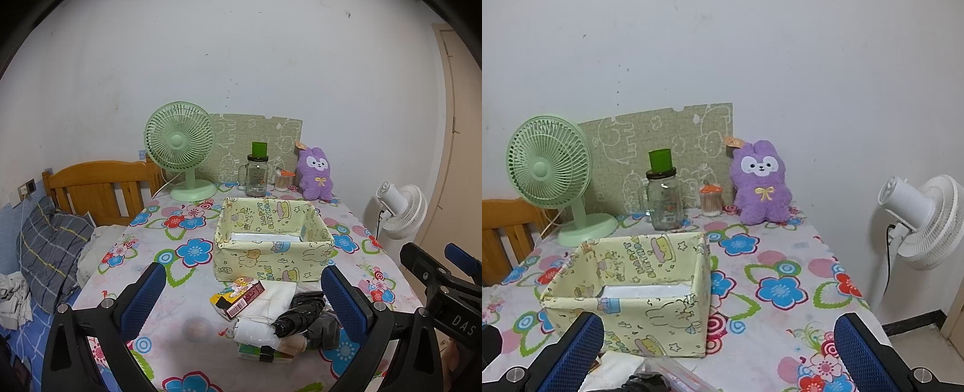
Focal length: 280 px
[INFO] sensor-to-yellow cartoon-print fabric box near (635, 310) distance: 26.3 cm
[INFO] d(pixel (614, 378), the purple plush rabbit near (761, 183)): 51.8 cm
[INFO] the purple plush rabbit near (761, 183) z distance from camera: 64.9 cm
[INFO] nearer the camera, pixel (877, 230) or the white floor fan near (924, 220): the white floor fan near (924, 220)
